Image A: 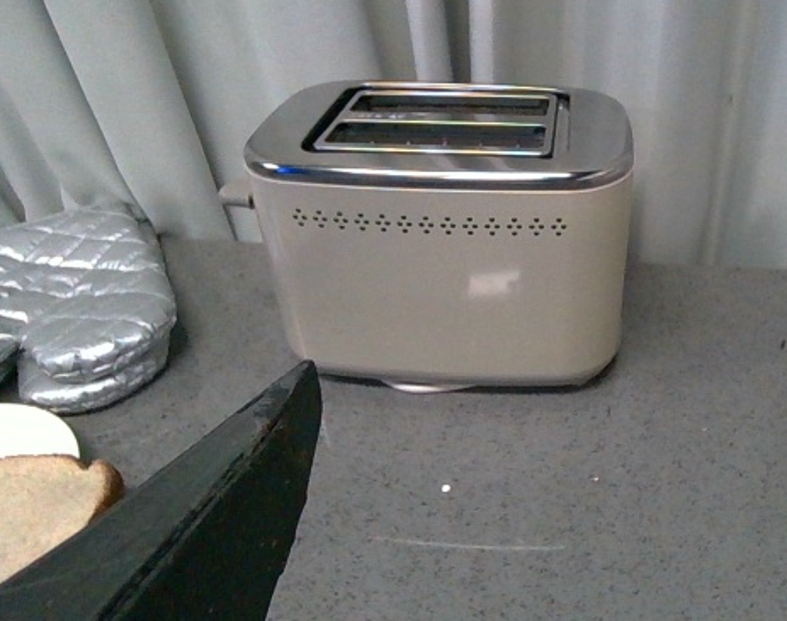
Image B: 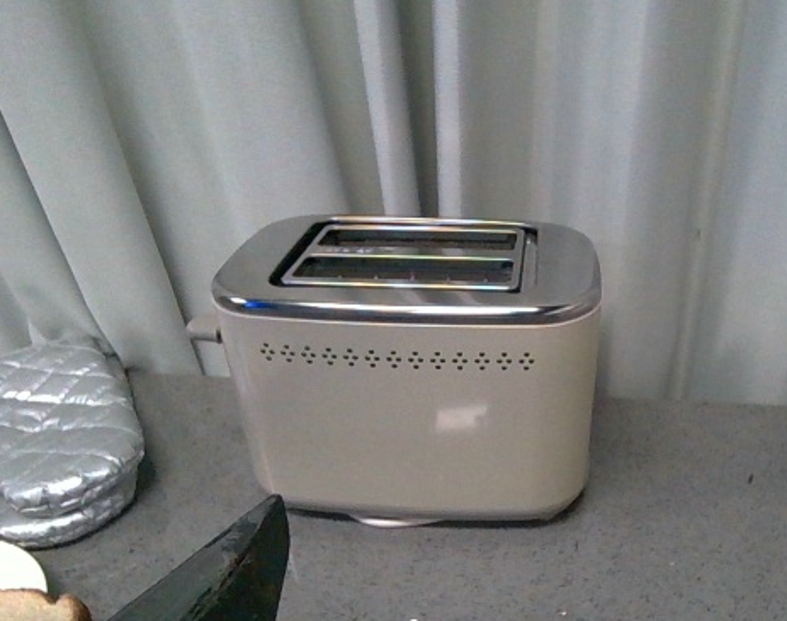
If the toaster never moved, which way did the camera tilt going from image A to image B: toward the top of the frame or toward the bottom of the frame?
toward the top of the frame

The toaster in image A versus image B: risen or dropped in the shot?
risen

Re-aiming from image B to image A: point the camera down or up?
down

